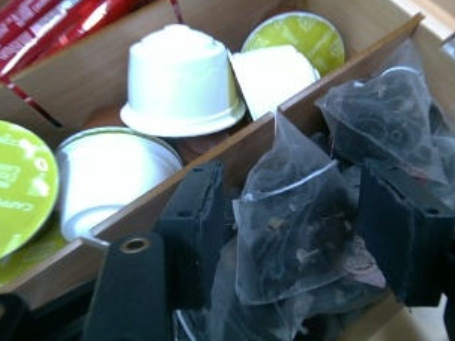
(1) will need to grip the cup @ [185, 104], how wide is it
A: 0.041 m B: 0.013 m C: 0.023 m
Solution: A
(2) Estimate the distance between the camera and the cup @ [185, 104].
A: 0.122 m B: 0.063 m
Solution: A
